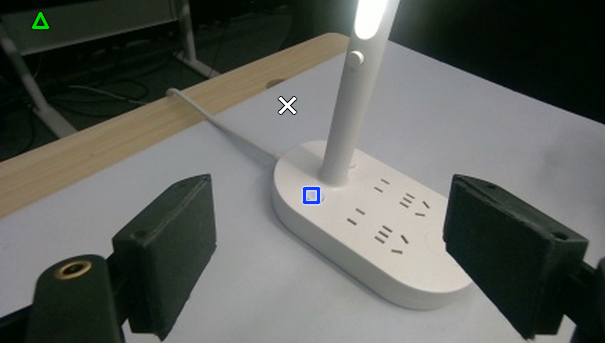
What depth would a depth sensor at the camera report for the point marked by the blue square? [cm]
~24.8 centimeters
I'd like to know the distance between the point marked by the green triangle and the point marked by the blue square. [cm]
~164.5 centimeters
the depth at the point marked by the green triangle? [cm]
~128.5 centimeters
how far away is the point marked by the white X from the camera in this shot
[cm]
~39.5 centimeters
